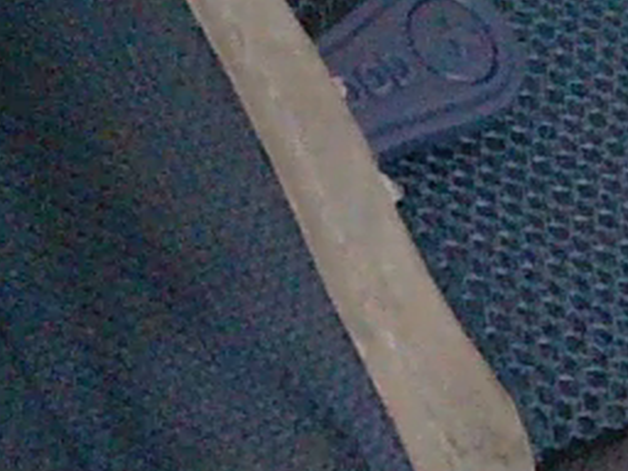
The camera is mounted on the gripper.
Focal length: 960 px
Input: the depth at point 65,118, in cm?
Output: Estimated at 7.0 cm.
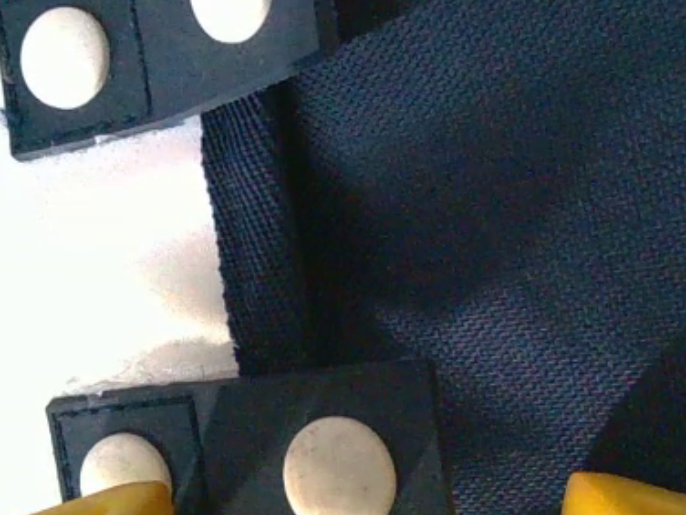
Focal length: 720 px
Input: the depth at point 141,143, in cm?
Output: Estimated at 9.8 cm.
